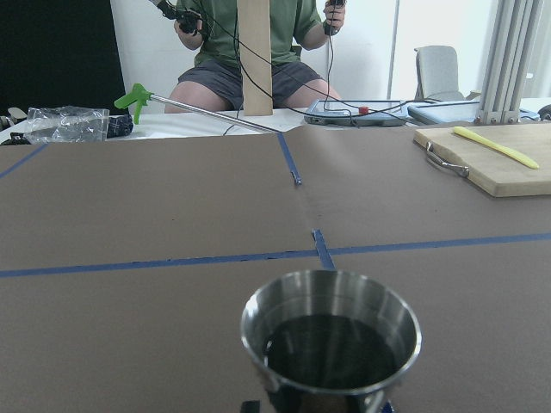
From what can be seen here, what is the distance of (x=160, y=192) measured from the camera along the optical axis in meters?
0.49

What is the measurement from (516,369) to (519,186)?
274 millimetres

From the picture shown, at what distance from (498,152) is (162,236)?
44.4 cm

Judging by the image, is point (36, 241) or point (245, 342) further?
point (36, 241)

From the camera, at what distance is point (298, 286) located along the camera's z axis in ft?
0.69

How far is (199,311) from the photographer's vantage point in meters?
0.29

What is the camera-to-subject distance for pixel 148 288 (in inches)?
12.47

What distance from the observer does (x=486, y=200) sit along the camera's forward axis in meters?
0.44

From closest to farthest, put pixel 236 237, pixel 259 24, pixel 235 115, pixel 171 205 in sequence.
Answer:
pixel 236 237 < pixel 171 205 < pixel 259 24 < pixel 235 115

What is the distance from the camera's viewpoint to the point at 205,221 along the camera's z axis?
0.42m

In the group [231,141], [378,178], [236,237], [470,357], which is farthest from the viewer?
[231,141]

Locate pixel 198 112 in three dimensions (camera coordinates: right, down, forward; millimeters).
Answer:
(-212, -264, 1096)

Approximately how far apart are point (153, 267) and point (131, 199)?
0.16 m

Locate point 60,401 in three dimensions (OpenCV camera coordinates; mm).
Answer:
(-121, 108, 224)

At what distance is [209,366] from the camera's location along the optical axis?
0.24 meters

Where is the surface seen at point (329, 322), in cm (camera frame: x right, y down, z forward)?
(2.8, 5.9, 20.7)

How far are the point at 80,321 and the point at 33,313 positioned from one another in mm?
41

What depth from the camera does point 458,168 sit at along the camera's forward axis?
0.51m

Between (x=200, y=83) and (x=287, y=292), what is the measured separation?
4.524 ft

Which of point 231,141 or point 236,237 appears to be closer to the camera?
point 236,237

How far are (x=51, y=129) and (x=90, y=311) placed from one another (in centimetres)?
76.8

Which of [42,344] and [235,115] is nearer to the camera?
[42,344]

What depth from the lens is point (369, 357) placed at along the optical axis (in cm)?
19.3
